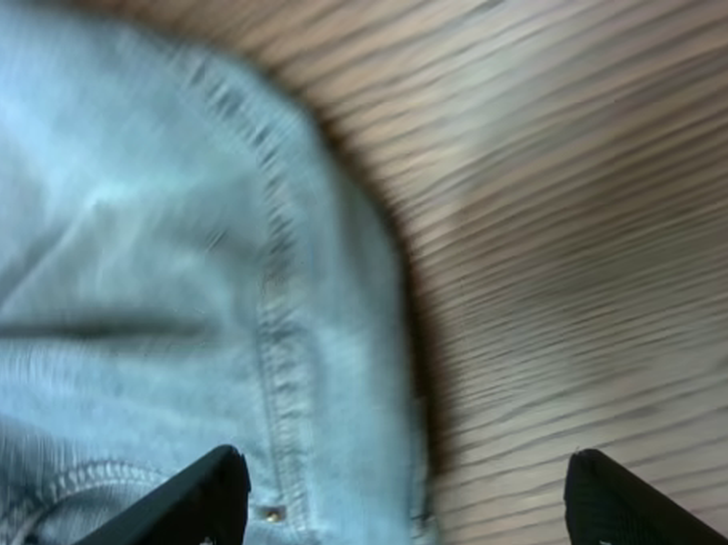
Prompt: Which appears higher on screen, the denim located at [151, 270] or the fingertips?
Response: In the picture, the denim located at [151, 270] appears higher than the fingertips.

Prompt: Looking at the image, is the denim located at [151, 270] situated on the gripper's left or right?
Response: Left, that's it.

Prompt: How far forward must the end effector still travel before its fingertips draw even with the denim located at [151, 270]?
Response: 12.0 centimeters or so.

